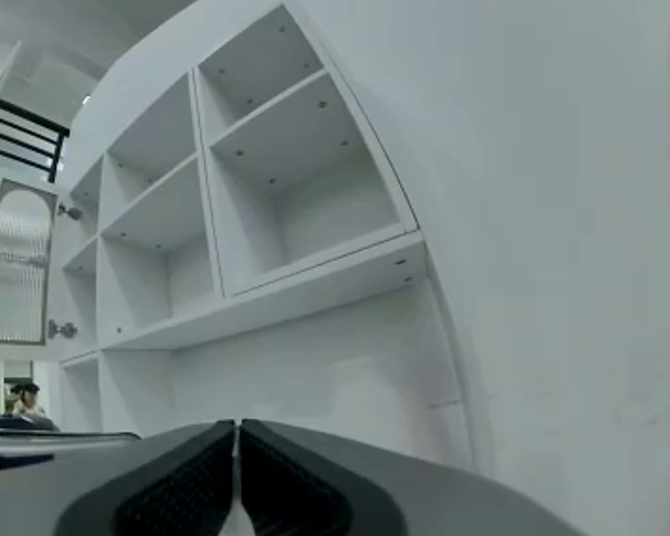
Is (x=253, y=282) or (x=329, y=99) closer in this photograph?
(x=253, y=282)

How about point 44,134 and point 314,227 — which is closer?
point 314,227

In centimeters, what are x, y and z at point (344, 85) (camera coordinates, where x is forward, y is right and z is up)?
(42.8, 2.9, 28.6)

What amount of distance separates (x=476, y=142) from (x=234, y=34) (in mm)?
589

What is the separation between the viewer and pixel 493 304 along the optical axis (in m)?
0.469

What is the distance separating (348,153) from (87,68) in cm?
466.3

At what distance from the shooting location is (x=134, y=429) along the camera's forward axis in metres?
0.500

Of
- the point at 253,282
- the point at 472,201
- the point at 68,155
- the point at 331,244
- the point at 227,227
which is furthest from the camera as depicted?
the point at 68,155

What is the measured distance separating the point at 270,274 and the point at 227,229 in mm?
131

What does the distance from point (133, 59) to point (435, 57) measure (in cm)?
217.6

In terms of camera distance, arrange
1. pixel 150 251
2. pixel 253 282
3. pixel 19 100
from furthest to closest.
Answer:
pixel 19 100, pixel 150 251, pixel 253 282

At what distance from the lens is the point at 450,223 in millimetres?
565

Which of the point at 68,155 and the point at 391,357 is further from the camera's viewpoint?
the point at 68,155

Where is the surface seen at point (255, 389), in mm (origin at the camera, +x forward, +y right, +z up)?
(631, -179, -295)

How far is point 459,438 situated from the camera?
0.496 m

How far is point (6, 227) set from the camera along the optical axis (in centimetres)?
50.4

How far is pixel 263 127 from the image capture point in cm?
50.5

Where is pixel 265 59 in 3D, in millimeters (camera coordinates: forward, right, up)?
(650, -145, 547)

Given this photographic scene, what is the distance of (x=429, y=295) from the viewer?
0.575m

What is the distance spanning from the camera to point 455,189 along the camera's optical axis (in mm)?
574

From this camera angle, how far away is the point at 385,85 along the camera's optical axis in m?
0.669

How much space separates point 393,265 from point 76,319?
3.120ft

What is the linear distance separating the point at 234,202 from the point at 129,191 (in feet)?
1.715
